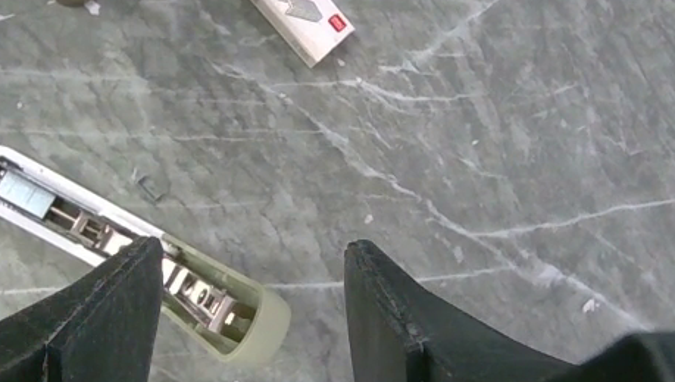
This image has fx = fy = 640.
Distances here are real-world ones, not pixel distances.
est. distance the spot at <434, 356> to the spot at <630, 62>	369 mm
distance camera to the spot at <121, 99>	308 mm
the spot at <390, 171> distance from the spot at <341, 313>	80 mm
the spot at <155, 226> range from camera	310 mm
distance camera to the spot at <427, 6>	359 mm
